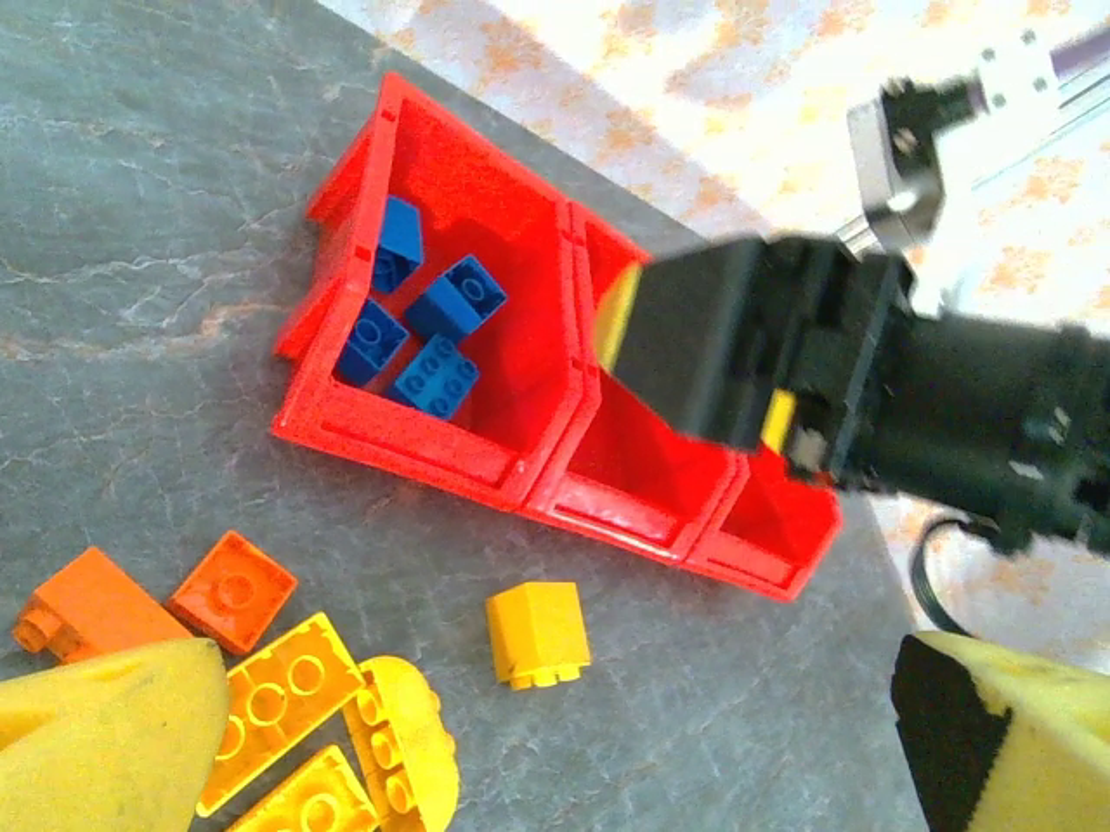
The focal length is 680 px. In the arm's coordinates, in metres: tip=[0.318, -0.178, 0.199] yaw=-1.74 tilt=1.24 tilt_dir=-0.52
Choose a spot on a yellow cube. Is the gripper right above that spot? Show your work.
Yellow cube: at (536, 633)
Spot straight below the gripper: (131, 806)
Offset right in the picture ≈ 0.132 m
Offset up in the picture ≈ 0.075 m
Picture right, in the arm's axes = (cos(yaw), sin(yaw)) = (cos(-1.74), sin(-1.74)) = (-0.168, -0.986)
Picture up, in the arm's axes = (-sin(yaw), cos(yaw)) = (0.986, -0.168)
Move = offset right * picture right + offset up * picture up = 0.132 * (-0.168, -0.986) + 0.075 * (0.986, -0.168) = (0.052, -0.143) m
New position = tip + move = (0.318, -0.178) + (0.052, -0.143) = (0.370, -0.321) m
Length of the move = sqrt(0.052^2 + (-0.143)^2) = 0.152 m
Lined up (within 0.02 m)? 0.152 >= 0.02, so no
